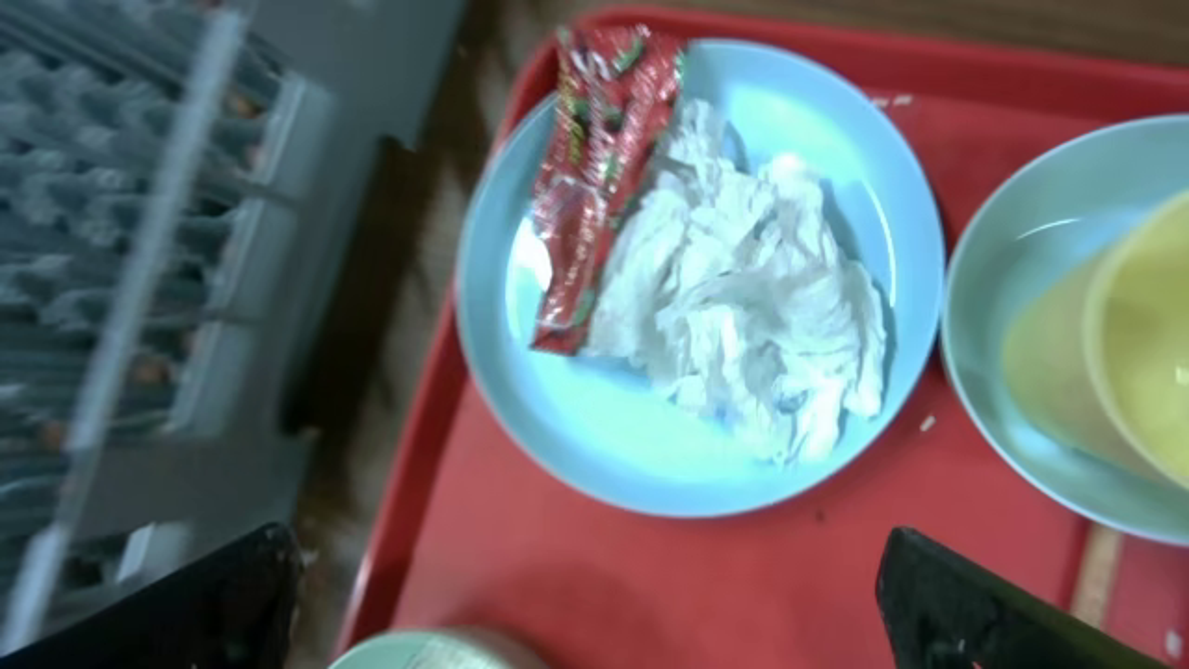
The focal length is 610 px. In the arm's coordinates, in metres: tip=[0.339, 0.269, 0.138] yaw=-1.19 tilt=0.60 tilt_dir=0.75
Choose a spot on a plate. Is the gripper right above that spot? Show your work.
Plate: at (651, 458)
Spot straight below the gripper: (679, 467)
Error right in the image ~ -0.012 m
Error up in the image ~ 0.004 m
Image right, in the arm's axes = (cos(yaw), sin(yaw)) = (cos(-1.19), sin(-1.19)) = (0.372, -0.928)
Image up, in the arm's axes = (-sin(yaw), cos(yaw)) = (0.928, 0.372)
Move = error right * image right + error up * image up = -0.012 * (0.372, -0.928) + 0.004 * (0.928, 0.372) = (-0.001, 0.013) m
New position = tip + move = (0.339, 0.269) + (-0.001, 0.013) = (0.338, 0.282) m
Length of the move = sqrt((-0.001)**2 + 0.013**2) = 0.013 m
Lined up (within 0.02 m)? 0.013 < 0.02, so yes
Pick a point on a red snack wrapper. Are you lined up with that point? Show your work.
Red snack wrapper: at (621, 62)
Spot straight below the gripper: (679, 467)
Error right in the image ~ -0.020 m
Error up in the image ~ 0.163 m
Image right, in the arm's axes = (cos(yaw), sin(yaw)) = (cos(-1.19), sin(-1.19)) = (0.372, -0.928)
Image up, in the arm's axes = (-sin(yaw), cos(yaw)) = (0.928, 0.372)
Move = error right * image right + error up * image up = -0.020 * (0.372, -0.928) + 0.163 * (0.928, 0.372) = (0.144, 0.079) m
New position = tip + move = (0.339, 0.269) + (0.144, 0.079) = (0.483, 0.348) m
Length of the move = sqrt(0.144**2 + 0.079**2) = 0.164 m
Lined up (within 0.02 m)? 0.164 >= 0.02, so no
